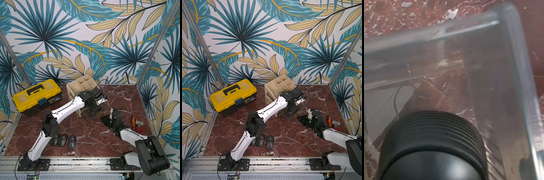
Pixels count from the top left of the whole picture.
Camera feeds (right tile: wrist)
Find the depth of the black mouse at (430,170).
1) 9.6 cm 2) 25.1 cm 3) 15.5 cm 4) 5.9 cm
1

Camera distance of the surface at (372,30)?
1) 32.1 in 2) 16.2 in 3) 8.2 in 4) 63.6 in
3

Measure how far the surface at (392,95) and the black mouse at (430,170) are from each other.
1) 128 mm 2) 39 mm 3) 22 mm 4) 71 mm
1

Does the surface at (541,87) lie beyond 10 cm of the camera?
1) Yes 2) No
1

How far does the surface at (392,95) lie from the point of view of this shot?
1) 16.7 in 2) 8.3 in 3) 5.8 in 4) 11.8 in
2

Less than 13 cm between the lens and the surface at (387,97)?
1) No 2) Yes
1

